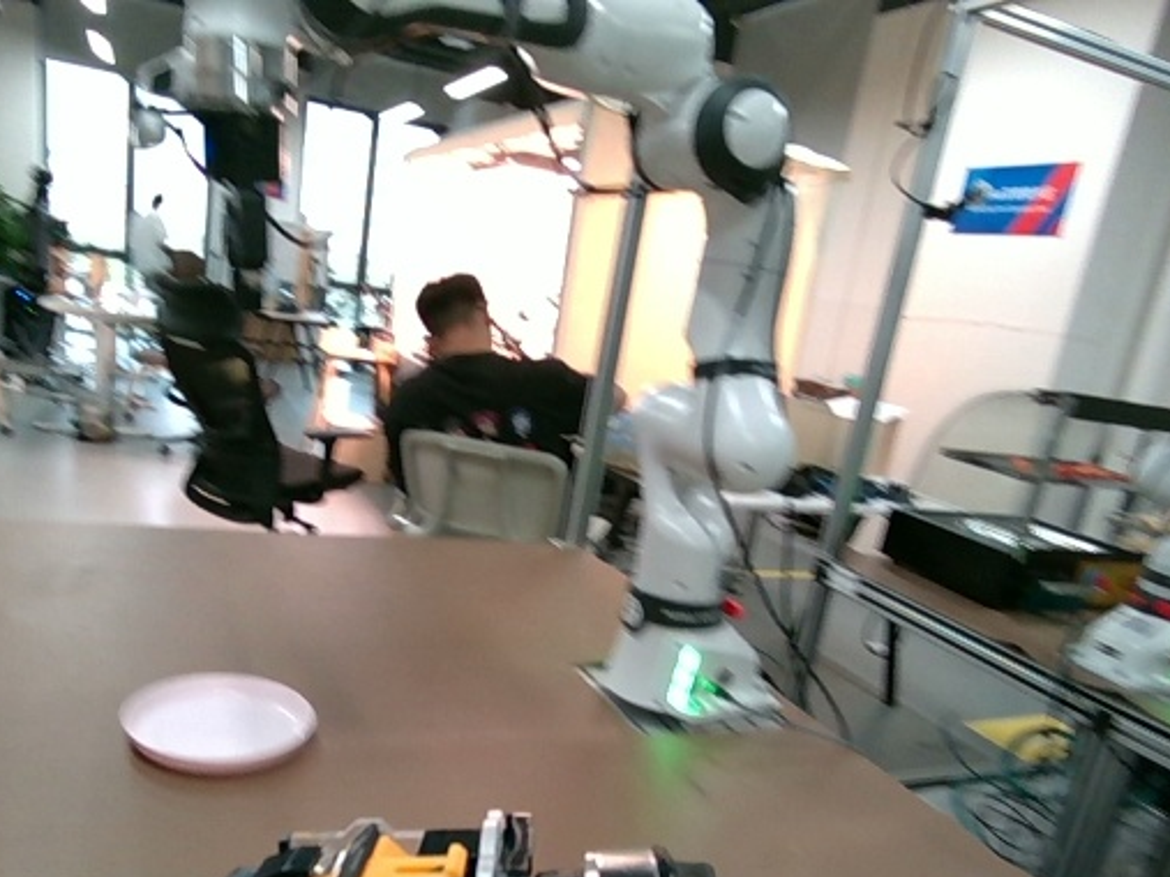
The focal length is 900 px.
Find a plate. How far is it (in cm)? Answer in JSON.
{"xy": [211, 725], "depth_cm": 90.2}
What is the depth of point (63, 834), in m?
0.72
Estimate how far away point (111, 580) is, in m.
1.27
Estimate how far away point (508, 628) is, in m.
1.32
